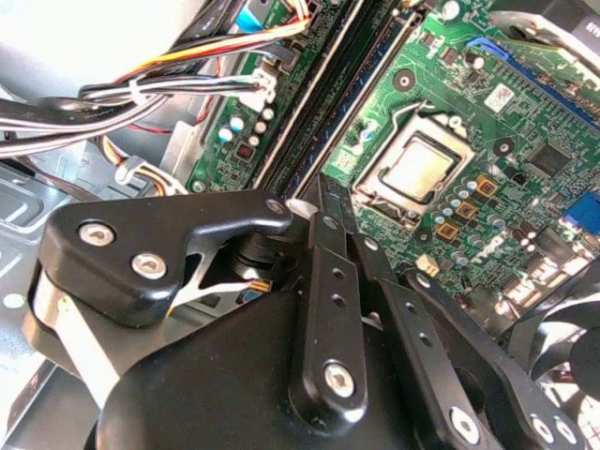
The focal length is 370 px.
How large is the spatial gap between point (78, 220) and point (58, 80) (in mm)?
195

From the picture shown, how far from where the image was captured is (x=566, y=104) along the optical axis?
207 mm

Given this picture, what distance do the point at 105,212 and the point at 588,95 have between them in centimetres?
18.7

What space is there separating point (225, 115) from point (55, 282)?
0.539 feet

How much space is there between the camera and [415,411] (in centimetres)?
7.1

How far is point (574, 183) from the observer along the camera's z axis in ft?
0.763

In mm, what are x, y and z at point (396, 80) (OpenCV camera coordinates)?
(53, -78, 203)

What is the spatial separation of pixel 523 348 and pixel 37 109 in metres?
0.276

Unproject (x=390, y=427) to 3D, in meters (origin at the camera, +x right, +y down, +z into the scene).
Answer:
(0.017, 0.038, 0.068)

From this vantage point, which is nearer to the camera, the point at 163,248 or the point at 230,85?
the point at 163,248

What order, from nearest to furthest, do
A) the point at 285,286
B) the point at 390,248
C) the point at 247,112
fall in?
1. the point at 285,286
2. the point at 247,112
3. the point at 390,248

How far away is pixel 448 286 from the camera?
0.279 metres

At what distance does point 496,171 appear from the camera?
0.230 m

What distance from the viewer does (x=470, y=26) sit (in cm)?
18.9

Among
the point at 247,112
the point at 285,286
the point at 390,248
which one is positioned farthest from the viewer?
the point at 390,248

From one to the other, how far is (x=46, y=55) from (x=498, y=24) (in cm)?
24.1

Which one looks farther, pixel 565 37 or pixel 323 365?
pixel 565 37

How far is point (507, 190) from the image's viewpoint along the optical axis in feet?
0.779

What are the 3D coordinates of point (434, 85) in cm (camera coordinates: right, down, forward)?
(7.5, -7.6, 20.5)

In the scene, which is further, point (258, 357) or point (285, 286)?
point (285, 286)

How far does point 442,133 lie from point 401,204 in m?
0.050

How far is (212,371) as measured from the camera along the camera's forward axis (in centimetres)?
6.3

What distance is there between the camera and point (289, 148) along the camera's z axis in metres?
0.218
